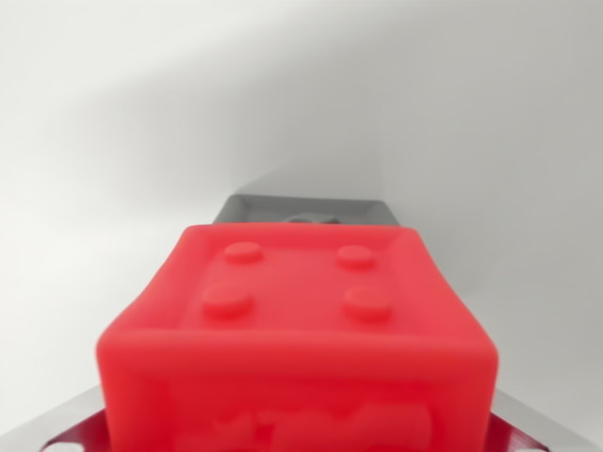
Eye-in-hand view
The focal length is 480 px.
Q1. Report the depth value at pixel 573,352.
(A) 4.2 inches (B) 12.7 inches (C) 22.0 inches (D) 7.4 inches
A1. D

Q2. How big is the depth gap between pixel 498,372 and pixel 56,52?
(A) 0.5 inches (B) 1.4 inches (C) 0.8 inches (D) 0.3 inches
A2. B

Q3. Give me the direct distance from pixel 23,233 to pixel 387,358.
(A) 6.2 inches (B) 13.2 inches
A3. A

